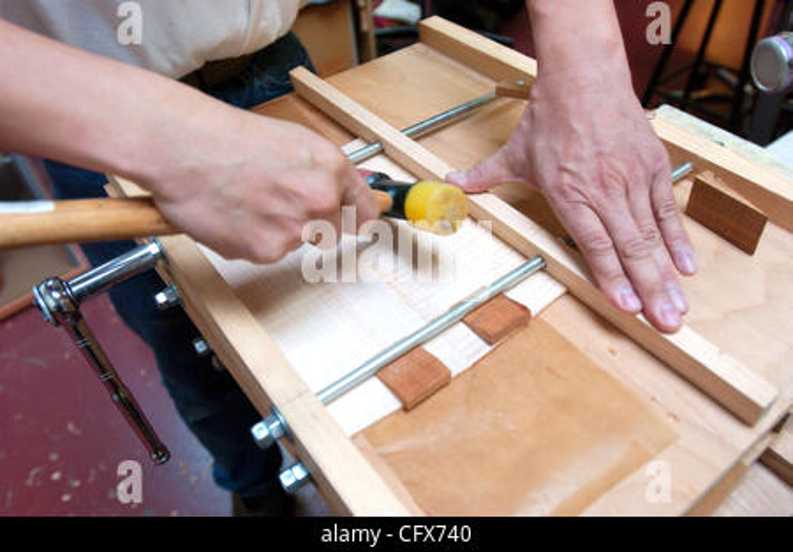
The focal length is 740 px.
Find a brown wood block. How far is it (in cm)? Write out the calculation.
Pixel: (725, 212)
Edge pixels: (693, 186), (758, 240)
Apparent size = sqrt((758 - 693)^2 + (240 - 186)^2) = 85 px
Real size ≈ 6.2 cm
Distance = focal length * real size / apparent size = 740 * 6.2 / 85 = 54.0 cm
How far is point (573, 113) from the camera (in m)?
0.558
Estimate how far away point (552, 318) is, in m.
0.504
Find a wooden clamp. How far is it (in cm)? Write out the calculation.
Pixel: (559, 260)
Edge pixels: (291, 73), (763, 411)
Apparent size = sqrt((763 - 291)^2 + (411 - 73)^2) = 581 px
Real size ≈ 39.6 cm
Distance = focal length * real size / apparent size = 740 * 39.6 / 581 = 50.4 cm
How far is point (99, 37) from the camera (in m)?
0.568
